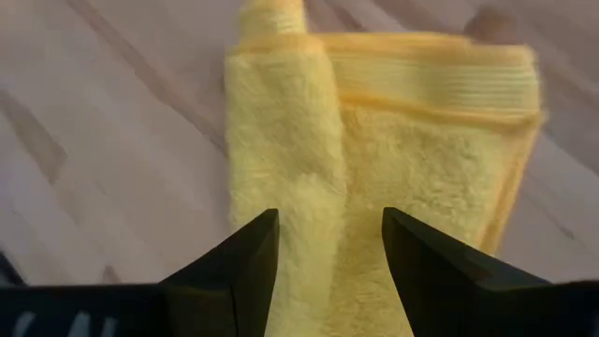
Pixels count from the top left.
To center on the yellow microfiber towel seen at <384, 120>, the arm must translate right.
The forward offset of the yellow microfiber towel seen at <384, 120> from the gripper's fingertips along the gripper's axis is 22 millimeters.
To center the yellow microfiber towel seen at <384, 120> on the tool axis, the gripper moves 20 millimeters right and 32 millimeters up.
